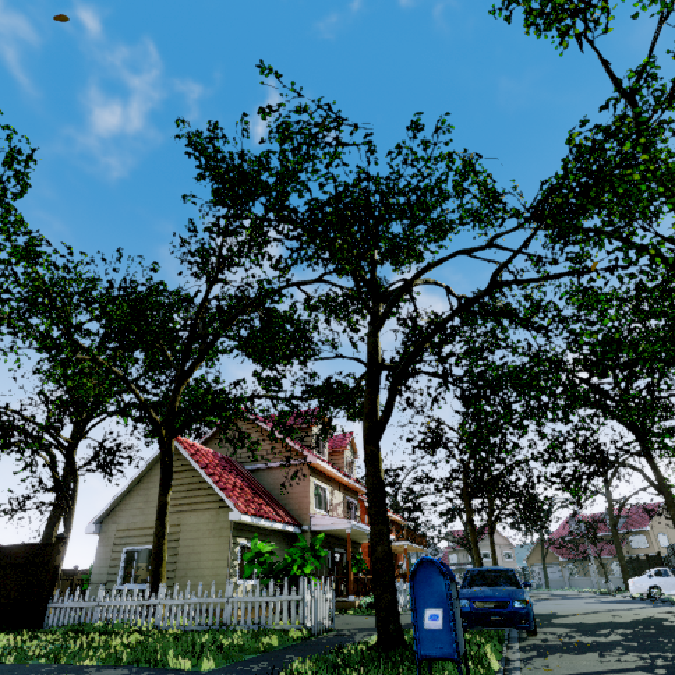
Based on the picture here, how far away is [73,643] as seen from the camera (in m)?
9.28

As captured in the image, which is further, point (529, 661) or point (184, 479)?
point (184, 479)

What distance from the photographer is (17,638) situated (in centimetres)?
1016

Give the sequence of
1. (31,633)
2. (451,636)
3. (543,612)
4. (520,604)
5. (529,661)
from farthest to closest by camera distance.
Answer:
(543,612), (31,633), (520,604), (529,661), (451,636)

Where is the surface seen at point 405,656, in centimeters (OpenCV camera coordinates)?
(95, 451, 619)

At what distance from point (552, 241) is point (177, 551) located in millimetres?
16060

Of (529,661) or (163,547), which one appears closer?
(529,661)

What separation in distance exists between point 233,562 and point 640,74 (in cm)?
1852

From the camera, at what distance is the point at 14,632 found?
11257 millimetres

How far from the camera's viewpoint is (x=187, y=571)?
1552 centimetres

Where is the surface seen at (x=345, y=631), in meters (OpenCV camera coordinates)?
(0.18, 7.46, 11.12)

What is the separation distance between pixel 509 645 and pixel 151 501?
541 inches

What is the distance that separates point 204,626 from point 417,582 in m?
8.57

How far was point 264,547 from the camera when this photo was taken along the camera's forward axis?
12.3 meters

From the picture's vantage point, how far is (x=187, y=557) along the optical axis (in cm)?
1577

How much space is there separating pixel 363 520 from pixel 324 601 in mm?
24899

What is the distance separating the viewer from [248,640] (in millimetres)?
8219

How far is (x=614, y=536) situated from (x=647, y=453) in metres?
17.4

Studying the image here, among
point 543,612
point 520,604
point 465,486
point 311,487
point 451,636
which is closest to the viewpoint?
point 451,636

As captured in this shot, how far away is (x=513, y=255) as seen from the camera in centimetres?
748

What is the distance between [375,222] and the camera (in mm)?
9277

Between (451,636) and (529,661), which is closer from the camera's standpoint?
(451,636)

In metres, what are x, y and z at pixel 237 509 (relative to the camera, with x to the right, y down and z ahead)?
(-3.55, 6.15, 15.66)
